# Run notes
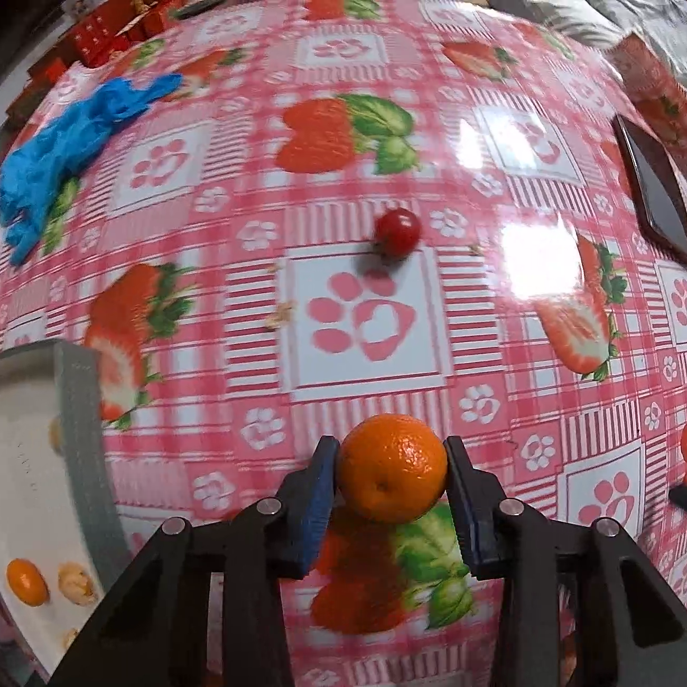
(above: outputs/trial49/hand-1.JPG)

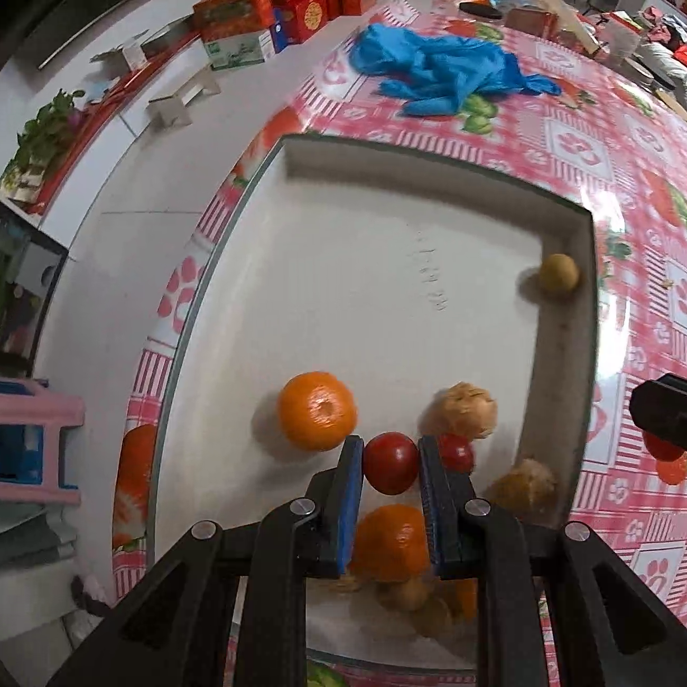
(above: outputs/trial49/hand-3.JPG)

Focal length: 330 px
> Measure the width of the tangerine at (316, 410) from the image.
Approx. 37 mm.
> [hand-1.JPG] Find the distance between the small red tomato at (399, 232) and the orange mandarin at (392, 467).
Approx. 96 mm.
